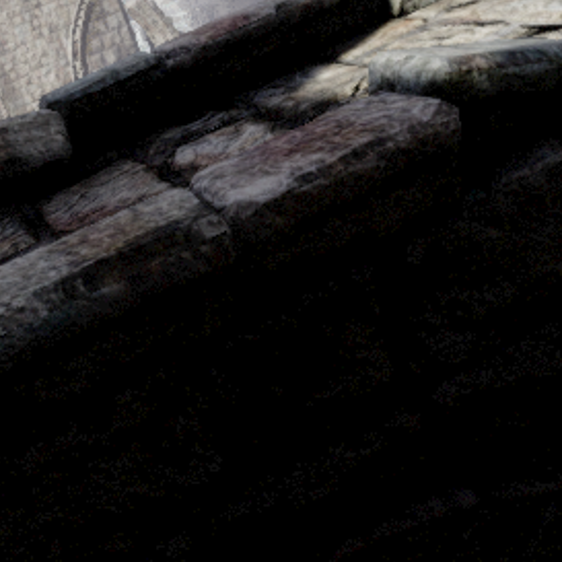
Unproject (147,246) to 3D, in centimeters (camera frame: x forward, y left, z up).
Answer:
(130, 27, 6)

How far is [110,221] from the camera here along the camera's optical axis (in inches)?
57.5

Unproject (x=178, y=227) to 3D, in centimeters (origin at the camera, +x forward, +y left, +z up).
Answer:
(134, 21, 10)

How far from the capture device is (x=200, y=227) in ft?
4.36

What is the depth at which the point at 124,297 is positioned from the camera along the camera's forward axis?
4.20ft

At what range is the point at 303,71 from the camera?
310cm

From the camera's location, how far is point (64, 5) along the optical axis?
2077 cm

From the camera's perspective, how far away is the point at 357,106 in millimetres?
1649

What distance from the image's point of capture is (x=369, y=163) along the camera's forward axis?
1449mm

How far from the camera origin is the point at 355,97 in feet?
8.46

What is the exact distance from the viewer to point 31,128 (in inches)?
108
